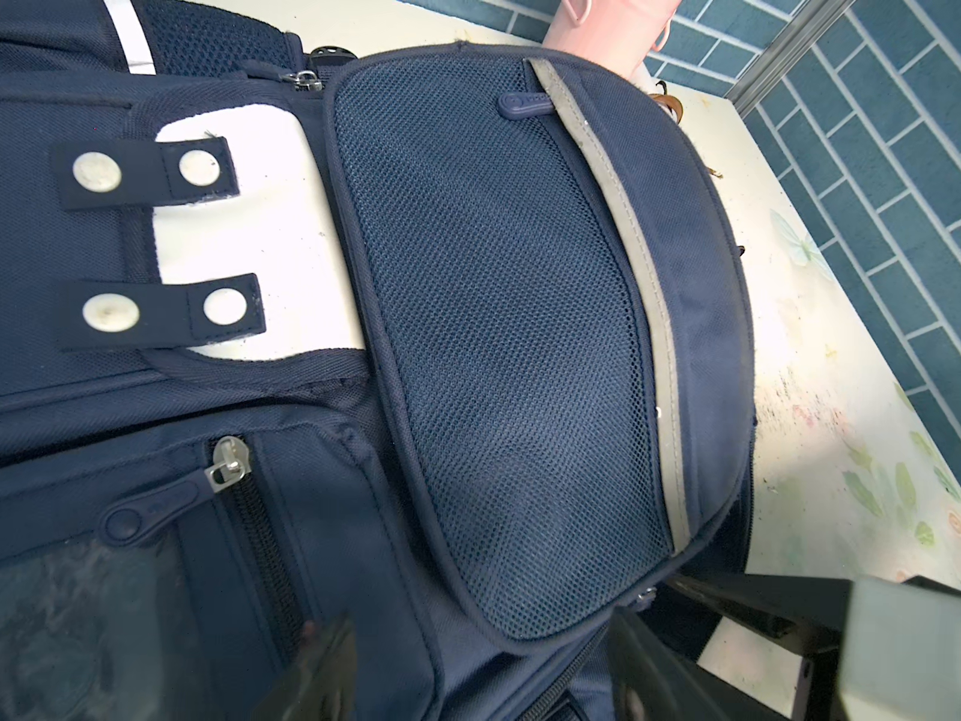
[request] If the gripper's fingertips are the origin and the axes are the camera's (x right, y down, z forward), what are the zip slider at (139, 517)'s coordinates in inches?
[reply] [-3.7, -0.7, 0.7]
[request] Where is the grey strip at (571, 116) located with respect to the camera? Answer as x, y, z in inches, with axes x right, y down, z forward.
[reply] [1.7, -4.6, 7.2]
